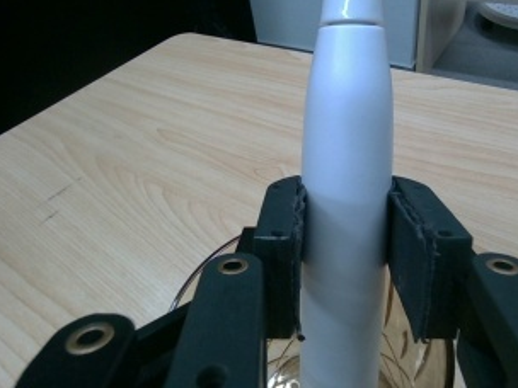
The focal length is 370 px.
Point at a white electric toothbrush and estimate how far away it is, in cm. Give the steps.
Pixel: (350, 108)
Edges: (303, 182), (388, 185)
Span in the image = √((388 − 303)² + (185 − 182)²) = 85 px
Actual span ≈ 2.2 cm
Depth = focal length × actual span ÷ span in the image = 370 × 2.2 ÷ 85 = 9.6 cm
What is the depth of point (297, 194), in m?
0.094
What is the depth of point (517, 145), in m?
0.280
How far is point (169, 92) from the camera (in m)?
0.397
